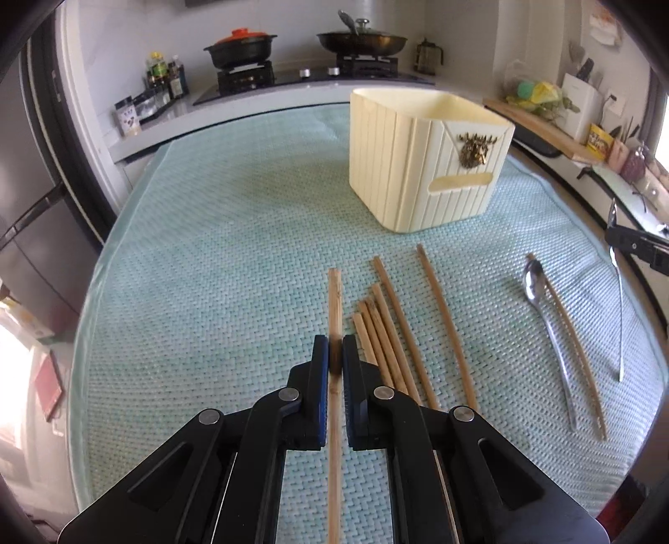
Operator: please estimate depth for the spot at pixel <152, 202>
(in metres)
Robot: I'd say 0.327 m.
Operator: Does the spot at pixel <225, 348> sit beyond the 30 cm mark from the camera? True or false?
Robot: false
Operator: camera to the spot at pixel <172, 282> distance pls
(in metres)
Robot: The camera is 0.231 m from the spot at pixel <172, 282>.
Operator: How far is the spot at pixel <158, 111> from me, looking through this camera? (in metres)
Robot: About 0.542 m from the camera.
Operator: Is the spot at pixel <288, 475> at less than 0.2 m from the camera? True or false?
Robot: true
